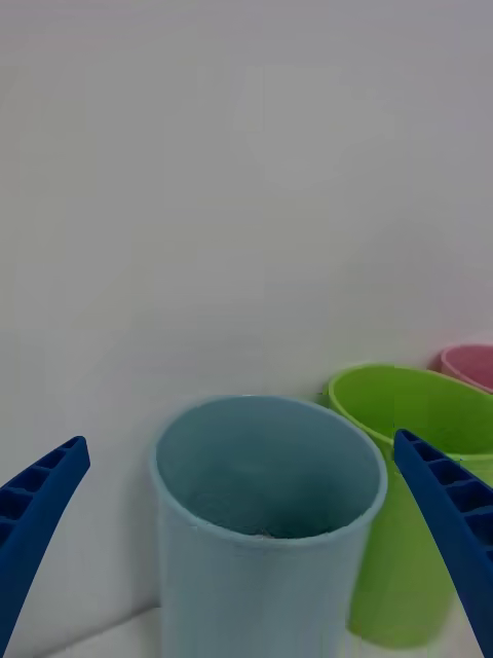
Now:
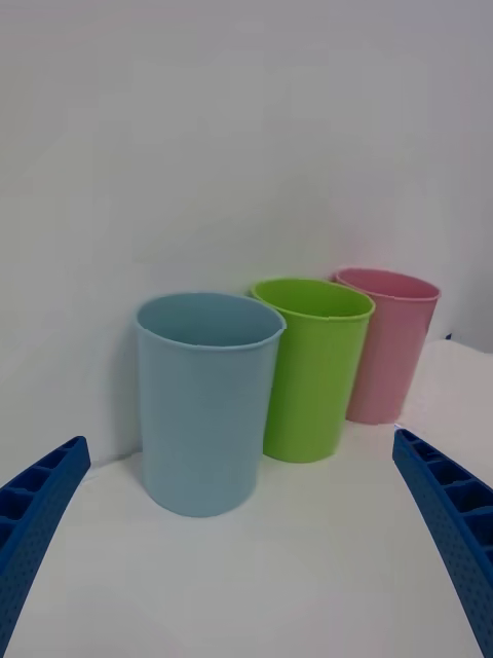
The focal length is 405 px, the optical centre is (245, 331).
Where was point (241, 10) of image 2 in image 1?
[324, 0]
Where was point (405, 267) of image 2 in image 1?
out of view
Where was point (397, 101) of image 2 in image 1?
out of view
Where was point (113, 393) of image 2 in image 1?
[127, 533]
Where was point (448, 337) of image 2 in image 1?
out of view
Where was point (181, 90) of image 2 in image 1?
[231, 117]
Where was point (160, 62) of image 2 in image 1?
[201, 77]
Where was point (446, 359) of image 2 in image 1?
out of view
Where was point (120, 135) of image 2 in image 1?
[140, 184]
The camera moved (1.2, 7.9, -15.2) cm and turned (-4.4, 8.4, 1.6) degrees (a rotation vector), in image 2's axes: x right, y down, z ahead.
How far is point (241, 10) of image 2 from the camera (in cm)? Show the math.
In image 1: (324, 0)
Lens distortion: small
With the camera's turn undone = (324, 0) rotated by (4.4, -8.4, -1.6) degrees = (257, -51)
Shift in y = -51 - 10 = -61 px
Pixels from centre = -51 - 331 = -382 px
Depth = (focal length × move down - pixels from centre × move ahead) / shift = (405 × 7.9 - (-382) × (-15.2)) / (-61) = (3199.5 - 5806.4) / (-61) = -2606.9 / (-61) = 42.7 cm
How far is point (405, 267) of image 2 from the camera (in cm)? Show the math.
In image 1: out of view, so can't triangulate
Estimated depth ≈ 81.2 cm
